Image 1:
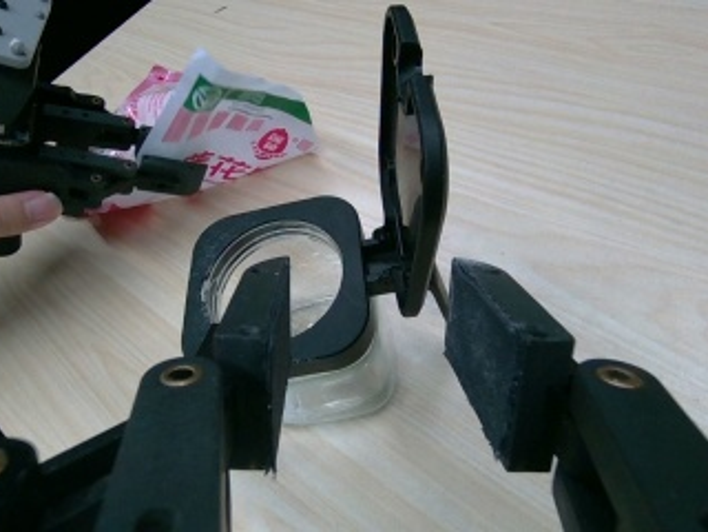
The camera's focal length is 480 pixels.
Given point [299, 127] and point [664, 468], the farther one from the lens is point [299, 127].
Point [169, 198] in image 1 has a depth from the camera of 34 cm.
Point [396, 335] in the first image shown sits 25 cm from the camera.
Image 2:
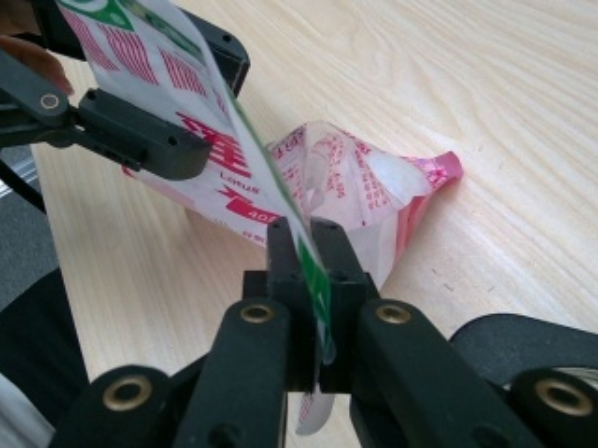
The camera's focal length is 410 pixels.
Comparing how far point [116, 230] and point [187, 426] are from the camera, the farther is point [116, 230].
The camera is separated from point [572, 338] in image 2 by 10 cm.
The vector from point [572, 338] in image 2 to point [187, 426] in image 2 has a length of 10 cm.
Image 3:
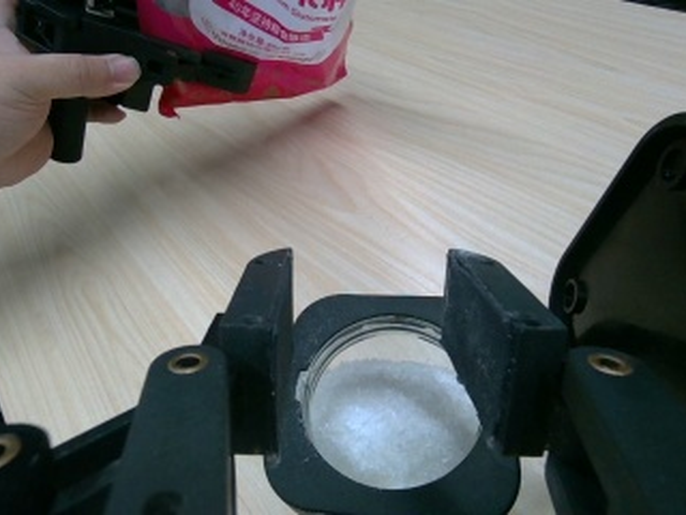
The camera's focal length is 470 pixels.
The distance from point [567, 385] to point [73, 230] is 37 cm.
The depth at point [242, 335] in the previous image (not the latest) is 7 cm.
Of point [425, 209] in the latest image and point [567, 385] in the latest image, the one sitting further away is point [425, 209] in the latest image.
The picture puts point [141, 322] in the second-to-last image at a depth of 21 cm.
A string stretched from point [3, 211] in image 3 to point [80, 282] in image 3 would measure 13 cm.
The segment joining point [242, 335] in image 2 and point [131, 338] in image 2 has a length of 17 cm.
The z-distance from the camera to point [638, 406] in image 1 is 6 cm.
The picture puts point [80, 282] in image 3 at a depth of 31 cm.
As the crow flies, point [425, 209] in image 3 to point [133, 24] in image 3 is 21 cm.
